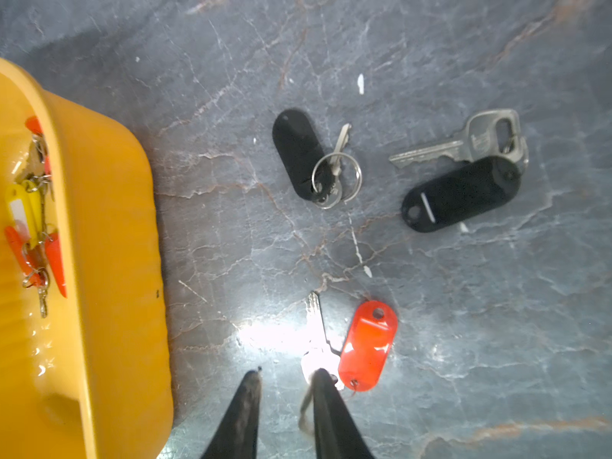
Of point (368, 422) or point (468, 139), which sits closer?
point (468, 139)

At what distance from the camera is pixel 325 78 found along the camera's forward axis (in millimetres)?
136

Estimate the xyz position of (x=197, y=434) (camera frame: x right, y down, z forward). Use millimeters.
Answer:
(-77, 135, 177)

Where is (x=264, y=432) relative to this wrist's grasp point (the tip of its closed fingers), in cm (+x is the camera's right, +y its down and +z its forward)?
(-2.0, 7.2, 7.0)

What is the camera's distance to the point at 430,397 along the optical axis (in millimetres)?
141

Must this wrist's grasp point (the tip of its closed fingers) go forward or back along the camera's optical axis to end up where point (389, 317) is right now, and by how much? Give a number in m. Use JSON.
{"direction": "forward", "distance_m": 0.045}

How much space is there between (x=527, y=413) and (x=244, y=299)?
5.99 inches

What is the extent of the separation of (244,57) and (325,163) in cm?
7.5

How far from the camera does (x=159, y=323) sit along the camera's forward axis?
161 millimetres

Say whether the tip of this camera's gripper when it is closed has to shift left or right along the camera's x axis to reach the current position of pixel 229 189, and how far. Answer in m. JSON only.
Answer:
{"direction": "left", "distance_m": 0.041}

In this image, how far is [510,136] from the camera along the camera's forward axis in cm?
12.1

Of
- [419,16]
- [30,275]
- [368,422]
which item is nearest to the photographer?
[419,16]

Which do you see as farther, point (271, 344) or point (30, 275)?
point (30, 275)

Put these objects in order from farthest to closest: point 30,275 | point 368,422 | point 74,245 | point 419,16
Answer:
1. point 30,275
2. point 368,422
3. point 419,16
4. point 74,245

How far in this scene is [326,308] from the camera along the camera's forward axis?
148 millimetres

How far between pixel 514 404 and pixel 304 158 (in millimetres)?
153

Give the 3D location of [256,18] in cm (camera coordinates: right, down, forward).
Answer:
(-2.8, -11.0, 14.1)

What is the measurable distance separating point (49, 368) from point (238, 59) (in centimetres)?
27.7

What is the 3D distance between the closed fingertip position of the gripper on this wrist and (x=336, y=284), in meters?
0.060

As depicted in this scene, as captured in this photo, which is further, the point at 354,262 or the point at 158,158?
the point at 158,158

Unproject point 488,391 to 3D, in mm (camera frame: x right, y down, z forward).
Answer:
(89, 74, 135)

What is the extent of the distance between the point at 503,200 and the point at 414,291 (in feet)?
0.181

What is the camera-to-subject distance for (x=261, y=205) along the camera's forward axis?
5.93 inches

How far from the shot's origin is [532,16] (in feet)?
0.381

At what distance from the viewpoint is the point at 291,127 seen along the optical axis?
0.457ft

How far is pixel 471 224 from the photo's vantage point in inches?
5.08

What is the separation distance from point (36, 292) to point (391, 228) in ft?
0.918
